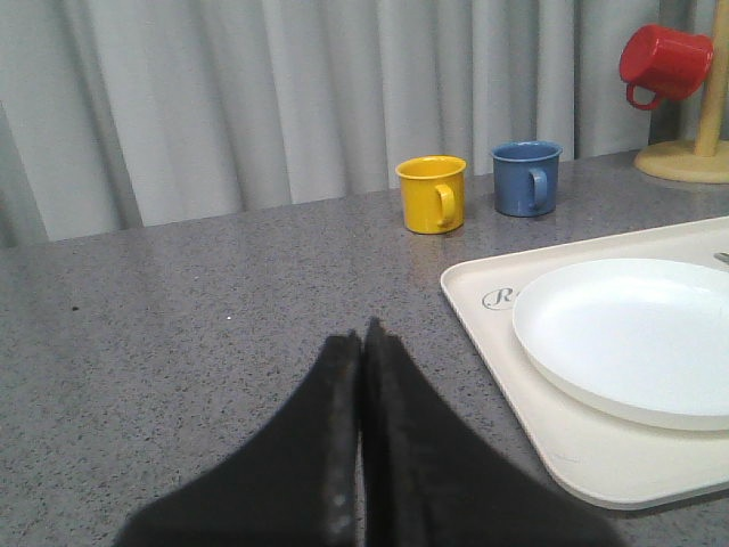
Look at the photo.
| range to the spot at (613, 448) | 315 millimetres |
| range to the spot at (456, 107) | 768 millimetres |
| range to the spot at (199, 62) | 682 millimetres |
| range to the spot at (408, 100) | 742 millimetres |
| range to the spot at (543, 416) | 343 millimetres |
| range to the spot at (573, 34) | 750 millimetres |
